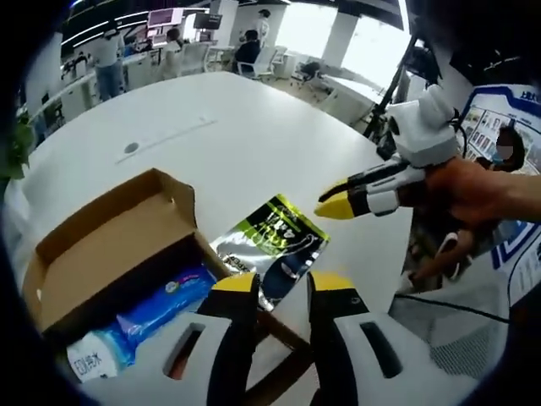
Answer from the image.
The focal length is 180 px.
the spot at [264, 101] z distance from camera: 24.0 inches
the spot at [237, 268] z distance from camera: 8.5 inches
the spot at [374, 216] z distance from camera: 13.4 inches
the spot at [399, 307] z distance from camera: 8.0 inches
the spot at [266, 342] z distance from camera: 6.2 inches
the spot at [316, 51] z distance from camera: 144.8 inches
